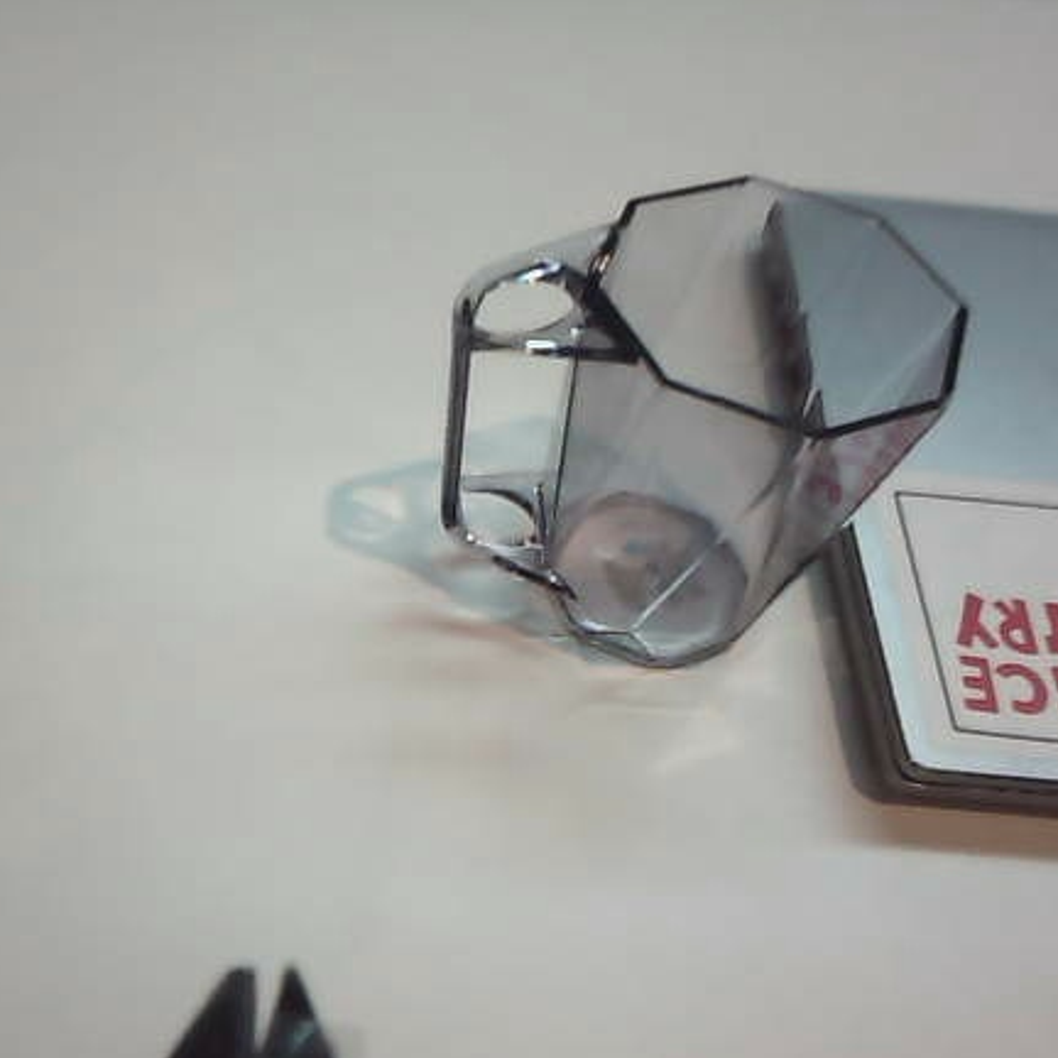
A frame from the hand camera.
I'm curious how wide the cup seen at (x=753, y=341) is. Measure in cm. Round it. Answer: Roughly 12 centimeters.
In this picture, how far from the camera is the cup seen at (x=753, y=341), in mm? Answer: About 267 millimeters from the camera.
